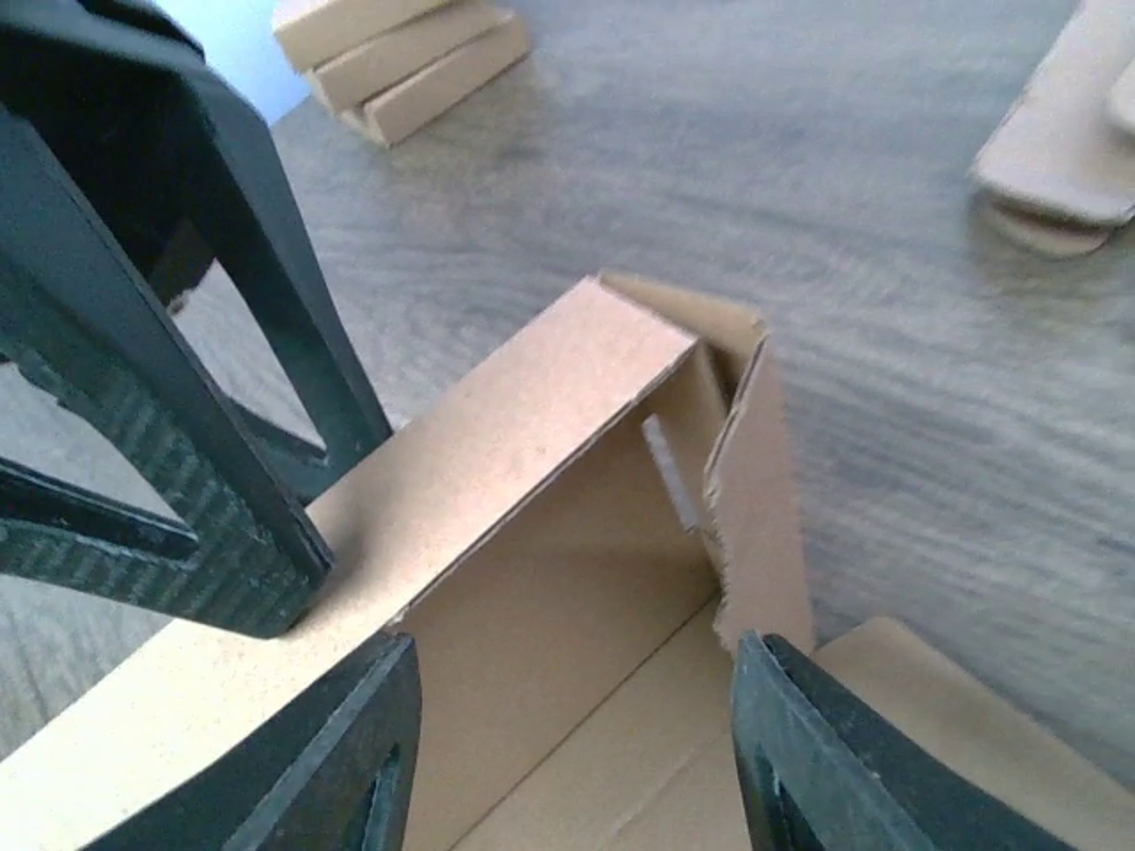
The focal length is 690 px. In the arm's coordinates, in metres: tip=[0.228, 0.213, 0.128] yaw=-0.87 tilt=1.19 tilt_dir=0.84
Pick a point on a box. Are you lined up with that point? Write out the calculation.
Box: pixel (554, 527)
Going straight down, the gripper lands at: (724, 842)
Gap right in the image ≈ -0.014 m
Gap up in the image ≈ 0.044 m
Image right, in the arm's axes = (cos(yaw), sin(yaw)) = (cos(-0.87), sin(-0.87)) = (0.645, -0.764)
Image up, in the arm's axes = (-sin(yaw), cos(yaw)) = (0.764, 0.645)
Move = gap right × image right + gap up × image up = -0.014 × (0.645, -0.764) + 0.044 × (0.764, 0.645) = (0.025, 0.039) m
Target = tip + move = (0.228, 0.213) + (0.025, 0.039) = (0.253, 0.252) m
Length of the move = √(0.025² + 0.039²) = 0.046 m
Lined up (within 0.02 m)? 0.046 ≥ 0.02, so no
